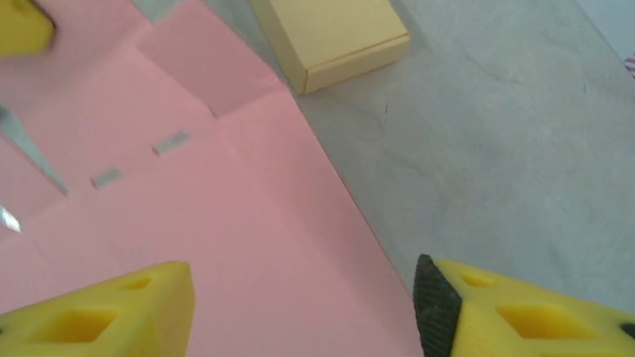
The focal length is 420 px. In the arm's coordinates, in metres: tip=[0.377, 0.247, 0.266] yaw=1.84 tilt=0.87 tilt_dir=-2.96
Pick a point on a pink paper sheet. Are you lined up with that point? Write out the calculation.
Pink paper sheet: at (303, 299)
Going straight down, the gripper lands at: (282, 294)
Gap right in the image ≈ 0.010 m
Gap up in the image ≈ -0.002 m
Image right, in the arm's axes = (cos(yaw), sin(yaw)) = (cos(1.84), sin(1.84)) = (-0.266, 0.964)
Image up, in the arm's axes = (-sin(yaw), cos(yaw)) = (-0.964, -0.266)
Move = gap right × image right + gap up × image up = 0.010 × (-0.266, 0.964) + (-0.002) × (-0.964, -0.266) = (-0.001, 0.010) m
New position = tip + move = (0.377, 0.247) + (-0.001, 0.010) = (0.376, 0.257) m
Length of the move = √((-0.001)² + 0.010²) = 0.010 m
Lined up (within 0.02 m)? 0.010 < 0.02, so yes
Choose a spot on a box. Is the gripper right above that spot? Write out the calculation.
Box: at (331, 25)
Going straight down, the gripper lands at: (282, 294)
Gap right in the image ≈ 0.046 m
Gap up in the image ≈ 0.225 m
Image right, in the arm's axes = (cos(yaw), sin(yaw)) = (cos(1.84), sin(1.84)) = (-0.266, 0.964)
Image up, in the arm's axes = (-sin(yaw), cos(yaw)) = (-0.964, -0.266)
Move = gap right × image right + gap up × image up = 0.046 × (-0.266, 0.964) + 0.225 × (-0.964, -0.266) = (-0.229, -0.016) m
New position = tip + move = (0.377, 0.247) + (-0.229, -0.016) = (0.148, 0.231) m
Length of the move = √((-0.229)² + (-0.016)²) = 0.230 m
Lined up (within 0.02 m)? 0.230 ≥ 0.02, so no
